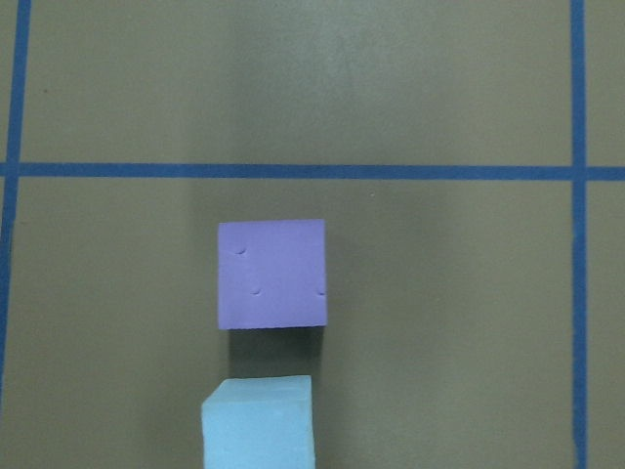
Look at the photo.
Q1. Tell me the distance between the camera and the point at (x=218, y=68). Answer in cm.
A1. 32.4

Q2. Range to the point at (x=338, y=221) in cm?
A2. 31.5

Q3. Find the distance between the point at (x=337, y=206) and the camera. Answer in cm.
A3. 31.6

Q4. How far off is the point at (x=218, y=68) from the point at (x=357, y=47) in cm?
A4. 10.2

